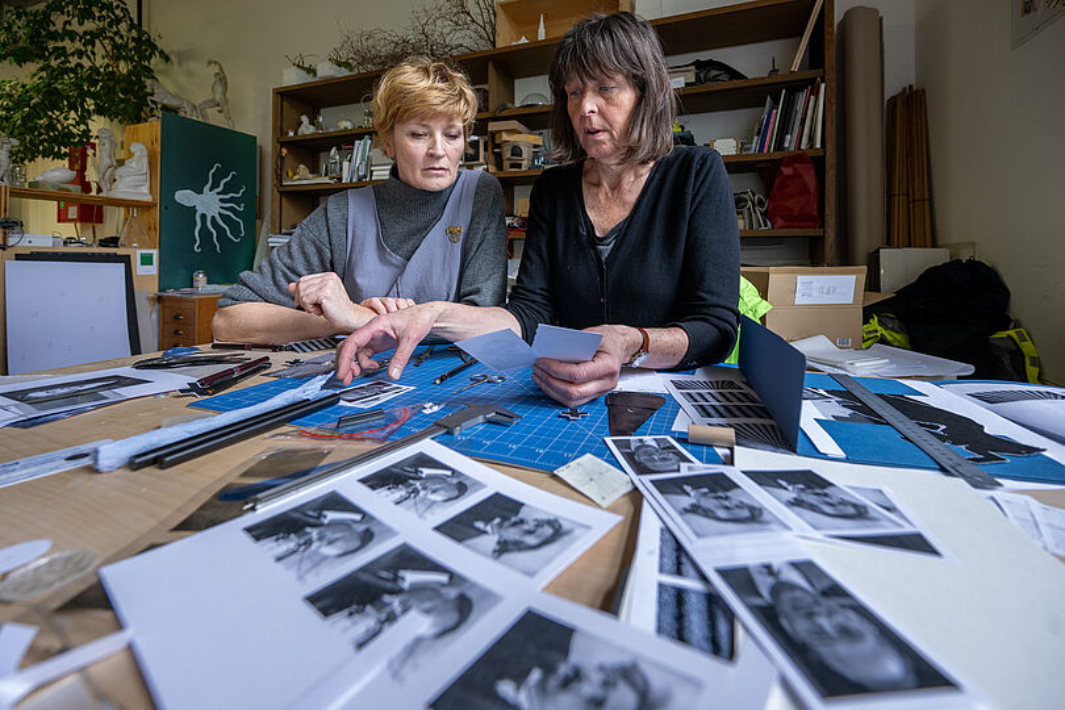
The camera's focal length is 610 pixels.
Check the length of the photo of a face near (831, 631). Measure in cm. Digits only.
15
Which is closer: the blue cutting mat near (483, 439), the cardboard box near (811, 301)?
blue cutting mat
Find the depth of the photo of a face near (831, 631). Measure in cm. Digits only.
36
